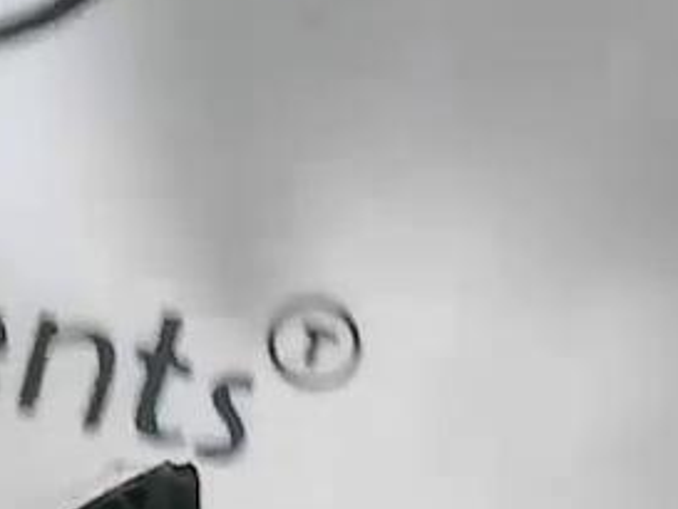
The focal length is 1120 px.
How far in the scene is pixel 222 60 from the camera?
14.9cm

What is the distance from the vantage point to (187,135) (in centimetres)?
15.2

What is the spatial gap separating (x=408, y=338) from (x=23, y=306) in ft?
0.183

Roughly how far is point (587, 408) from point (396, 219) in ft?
0.131

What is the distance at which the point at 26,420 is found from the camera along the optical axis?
165 millimetres

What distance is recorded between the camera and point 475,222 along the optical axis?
15.5 centimetres

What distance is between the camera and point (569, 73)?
149 millimetres

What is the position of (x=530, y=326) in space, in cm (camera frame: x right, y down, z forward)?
(2.7, 1.0, 16.0)

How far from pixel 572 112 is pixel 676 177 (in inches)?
0.66

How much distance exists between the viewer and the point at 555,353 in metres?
0.161

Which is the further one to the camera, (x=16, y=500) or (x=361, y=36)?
(x=16, y=500)

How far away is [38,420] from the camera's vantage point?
165mm

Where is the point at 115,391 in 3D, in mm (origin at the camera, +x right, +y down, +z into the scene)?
(-33, 20, 163)

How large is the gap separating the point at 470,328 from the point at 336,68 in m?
0.041

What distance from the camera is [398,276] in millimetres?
158

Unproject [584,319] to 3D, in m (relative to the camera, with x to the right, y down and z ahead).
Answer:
(0.034, 0.009, 0.159)

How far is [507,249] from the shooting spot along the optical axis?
15.6cm

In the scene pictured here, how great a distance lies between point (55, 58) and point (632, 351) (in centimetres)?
8.9
